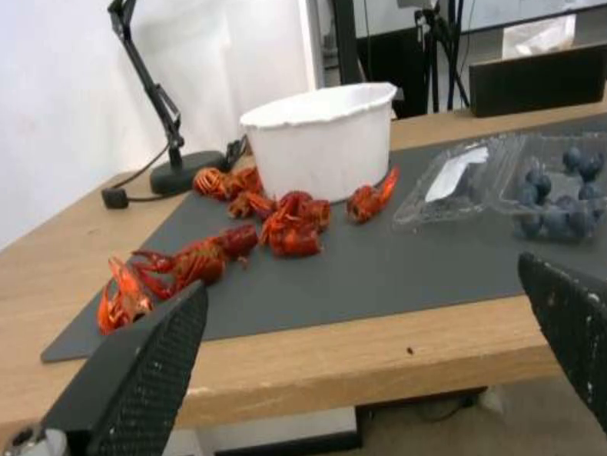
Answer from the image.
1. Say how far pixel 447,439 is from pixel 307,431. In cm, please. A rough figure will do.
41
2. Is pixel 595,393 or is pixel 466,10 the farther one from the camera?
pixel 466,10
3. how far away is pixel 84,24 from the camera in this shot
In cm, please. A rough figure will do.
83
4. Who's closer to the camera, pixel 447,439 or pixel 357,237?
pixel 357,237
